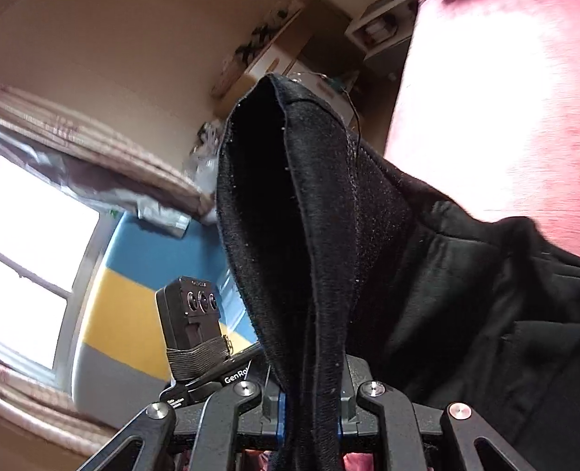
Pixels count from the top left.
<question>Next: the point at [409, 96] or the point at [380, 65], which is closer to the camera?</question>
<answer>The point at [409, 96].</answer>
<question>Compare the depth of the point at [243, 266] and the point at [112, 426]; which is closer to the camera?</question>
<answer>The point at [243, 266].</answer>
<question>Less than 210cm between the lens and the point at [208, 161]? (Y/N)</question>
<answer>Y.</answer>
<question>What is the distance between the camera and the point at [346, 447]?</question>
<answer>Around 6.2cm.</answer>
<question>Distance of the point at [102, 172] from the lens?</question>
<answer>Around 113.3cm.</answer>
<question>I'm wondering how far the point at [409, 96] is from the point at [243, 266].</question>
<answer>Around 58.5cm.</answer>
